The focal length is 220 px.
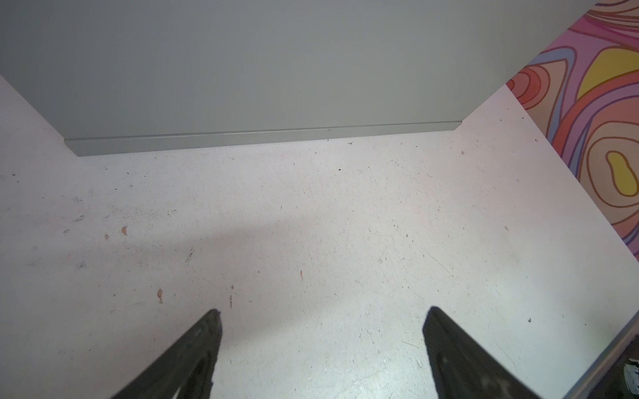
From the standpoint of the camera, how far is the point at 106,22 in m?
0.14

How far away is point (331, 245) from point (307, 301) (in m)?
0.06

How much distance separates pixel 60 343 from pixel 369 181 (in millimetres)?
315

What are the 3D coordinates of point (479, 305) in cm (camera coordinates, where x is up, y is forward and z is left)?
(-13.0, 28.3, -20.1)

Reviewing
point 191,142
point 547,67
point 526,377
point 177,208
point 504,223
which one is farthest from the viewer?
point 547,67

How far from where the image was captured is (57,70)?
14.9cm

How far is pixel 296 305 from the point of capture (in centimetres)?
21.7

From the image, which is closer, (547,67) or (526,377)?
(526,377)

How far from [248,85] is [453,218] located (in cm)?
31.5

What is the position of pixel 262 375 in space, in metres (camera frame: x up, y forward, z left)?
(-0.141, 0.187, 0.050)

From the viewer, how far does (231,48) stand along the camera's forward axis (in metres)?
0.17

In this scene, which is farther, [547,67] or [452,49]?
[547,67]

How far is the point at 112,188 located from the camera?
20.8cm

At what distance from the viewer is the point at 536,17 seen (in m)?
0.24

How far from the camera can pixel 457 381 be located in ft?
0.25

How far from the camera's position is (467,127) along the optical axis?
17.37 inches

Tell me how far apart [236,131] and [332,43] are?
0.430ft

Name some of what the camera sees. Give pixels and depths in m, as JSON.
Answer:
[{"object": "white tabletop", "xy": [311, 224], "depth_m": 0.255}]
